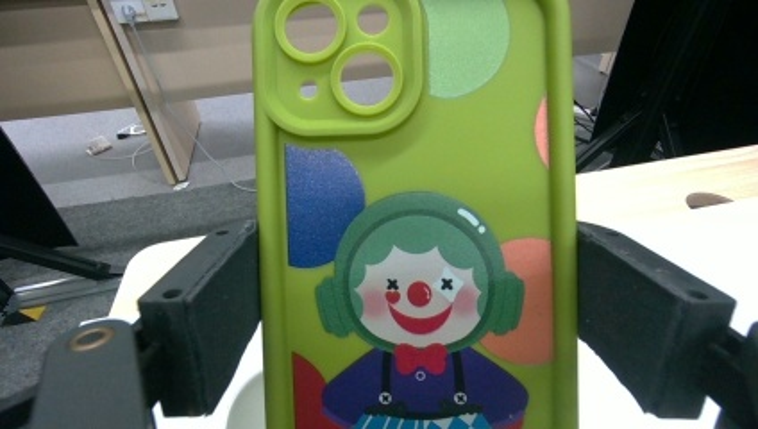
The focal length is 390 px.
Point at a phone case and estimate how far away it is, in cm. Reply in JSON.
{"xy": [413, 161], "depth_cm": 9.0}
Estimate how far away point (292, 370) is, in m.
0.091
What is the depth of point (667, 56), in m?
1.110
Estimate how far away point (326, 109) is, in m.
0.090
